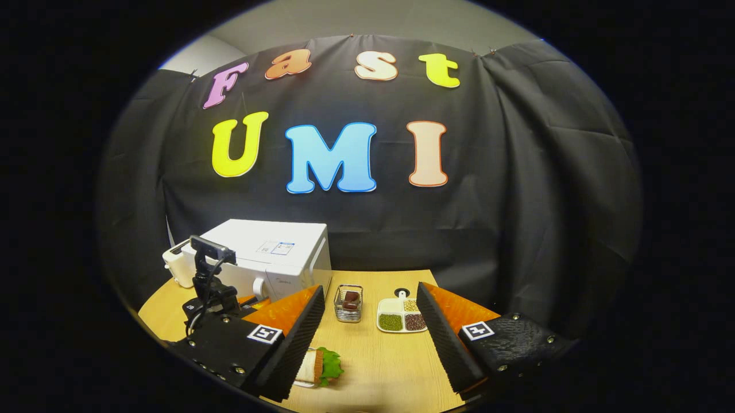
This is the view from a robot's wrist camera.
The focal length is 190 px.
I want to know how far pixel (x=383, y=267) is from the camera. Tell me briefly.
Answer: Pixel (x=383, y=267) lies at roughly 735 millimetres from the camera.
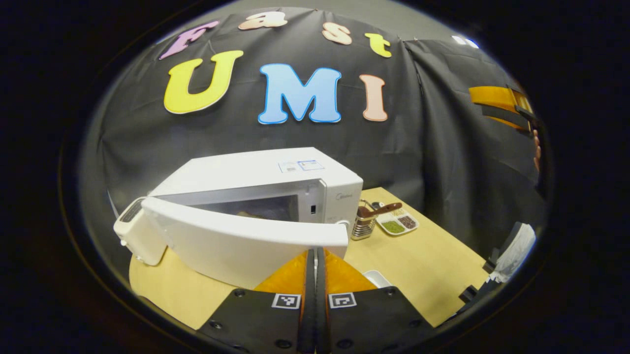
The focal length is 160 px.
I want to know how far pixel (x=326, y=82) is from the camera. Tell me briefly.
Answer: Pixel (x=326, y=82) lies at roughly 565 millimetres from the camera.
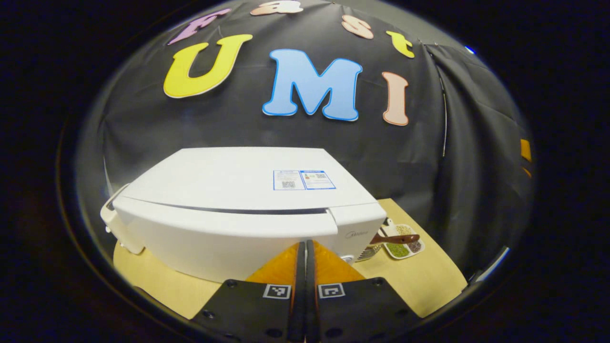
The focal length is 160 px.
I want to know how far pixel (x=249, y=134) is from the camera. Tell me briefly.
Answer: Pixel (x=249, y=134) lies at roughly 475 millimetres from the camera.
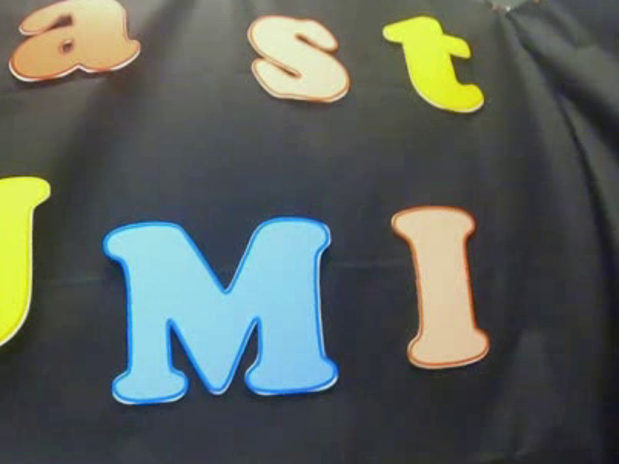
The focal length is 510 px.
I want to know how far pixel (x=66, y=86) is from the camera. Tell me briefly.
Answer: Pixel (x=66, y=86) lies at roughly 722 millimetres from the camera.
